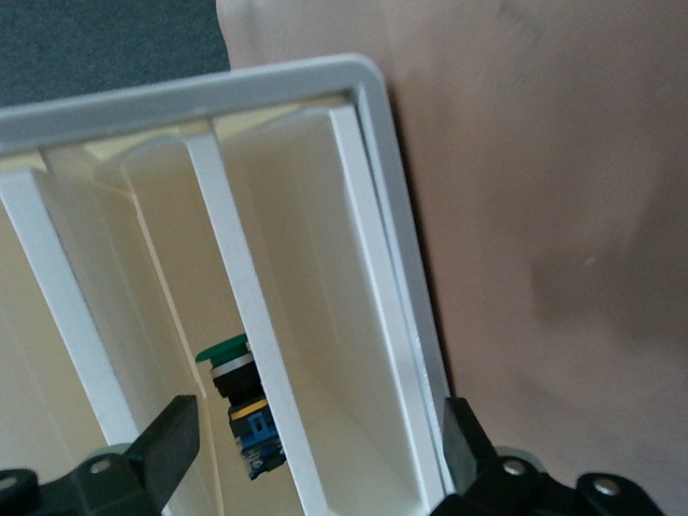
fingertip approach distance the button located at (239, 400) ... 7.6 cm
lateral correction for the button located at (239, 400) ... left by 5.3 cm
